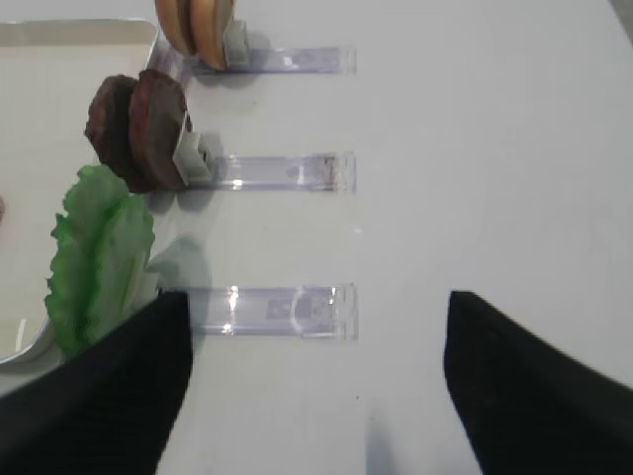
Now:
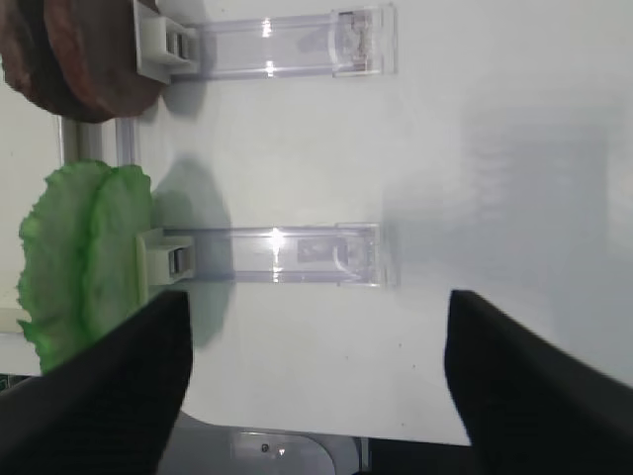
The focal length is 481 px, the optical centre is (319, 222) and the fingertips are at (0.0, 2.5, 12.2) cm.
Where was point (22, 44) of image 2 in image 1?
[107, 113]
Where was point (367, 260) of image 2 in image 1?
[329, 316]
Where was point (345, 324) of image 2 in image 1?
[305, 376]
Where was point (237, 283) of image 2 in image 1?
[207, 337]
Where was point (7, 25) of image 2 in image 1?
[103, 101]
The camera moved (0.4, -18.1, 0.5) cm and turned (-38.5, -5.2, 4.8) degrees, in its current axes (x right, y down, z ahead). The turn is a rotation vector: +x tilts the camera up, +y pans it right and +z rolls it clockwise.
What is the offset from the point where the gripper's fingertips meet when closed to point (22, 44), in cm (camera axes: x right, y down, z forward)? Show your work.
Match in image 1: (107, 113)
Lens distortion: small
Corrected for the turn = (107, 113) rotated by (38.5, 5.2, -4.8) degrees = (36, -323)
Parallax in y = -323 - 44 = -367 px
Pixels from centre = -323 - 222 = -545 px
Depth = (focal length · move down - pixels from centre · move ahead) / parallax = (481 · (-18.1) - (-545) · 0.5) / (-367) = (-8706.1 - (-272.5)) / (-367) = -8433.6 / (-367) = 23.0 cm
Right of the camera ≈ -14.1 cm
Down from the camera ≈ -8.4 cm
From the fingertips = (right, down, depth) - fingertips = (-14.1, -8.4, 23.0) - (0.0, 2.5, 12.2) = (-14.1, -10.9, 10.8) cm
Is that point where the fingertips would close? no
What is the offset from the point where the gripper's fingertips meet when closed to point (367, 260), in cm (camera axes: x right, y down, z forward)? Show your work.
Match in image 1: (329, 316)
Lens distortion: small
Corrected for the turn = (329, 316) rotated by (38.5, 5.2, -4.8) degrees = (372, -32)
Parallax in y = -32 - 260 = -292 px
Pixels from centre = -32 - 222 = -254 px
Depth = (focal length · move down - pixels from centre · move ahead) / parallax = (481 · (-18.1) - (-254) · 0.5) / (-292) = (-8706.1 - (-127)) / (-292) = -8579.1 / (-292) = 29.4 cm
Right of the camera = (x - centre x) · depth / focal length = (367 - 319) · 29.4 / 481 = 2.9 cm
Down from the camera = (y - centre y) · depth / focal length = (260 - 222) · 29.4 / 481 = 2.3 cm
From the fingertips = (right, down, depth) - fingertips = (2.9, 2.3, 29.4) - (0.0, 2.5, 12.2) = (2.9, -0.2, 17.2) cm
Is that point where the fingertips would close? no
